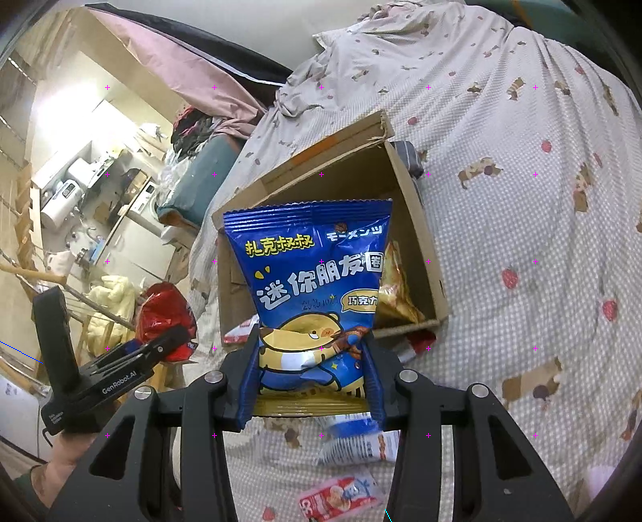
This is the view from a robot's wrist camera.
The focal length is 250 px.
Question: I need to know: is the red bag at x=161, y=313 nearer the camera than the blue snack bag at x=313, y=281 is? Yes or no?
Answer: no

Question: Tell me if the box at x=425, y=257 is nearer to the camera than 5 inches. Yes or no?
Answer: no

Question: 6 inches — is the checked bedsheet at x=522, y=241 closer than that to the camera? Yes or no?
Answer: no

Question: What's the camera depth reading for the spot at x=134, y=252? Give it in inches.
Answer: 84 inches

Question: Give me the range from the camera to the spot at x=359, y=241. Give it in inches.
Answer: 4 inches

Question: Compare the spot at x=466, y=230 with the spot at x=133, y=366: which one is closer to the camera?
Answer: the spot at x=133, y=366

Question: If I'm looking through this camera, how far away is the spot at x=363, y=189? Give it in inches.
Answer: 12 inches

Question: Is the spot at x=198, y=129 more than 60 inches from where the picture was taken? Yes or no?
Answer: no

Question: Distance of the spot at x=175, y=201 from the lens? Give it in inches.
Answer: 22 inches

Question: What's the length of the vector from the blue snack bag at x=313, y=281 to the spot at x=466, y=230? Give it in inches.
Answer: 10 inches

